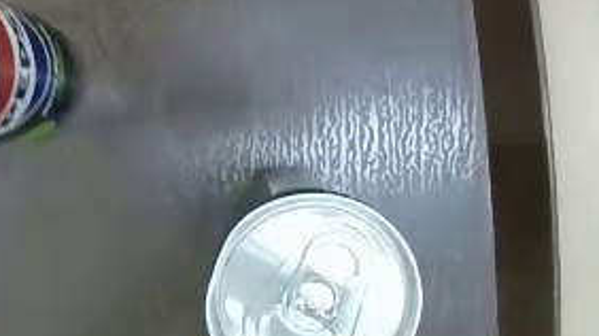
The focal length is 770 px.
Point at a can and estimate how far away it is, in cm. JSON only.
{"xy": [313, 298], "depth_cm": 17.8}
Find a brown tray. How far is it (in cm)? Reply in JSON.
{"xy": [151, 105], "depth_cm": 29.6}
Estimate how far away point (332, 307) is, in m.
0.179
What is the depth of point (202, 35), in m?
0.290
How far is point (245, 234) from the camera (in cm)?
17.8
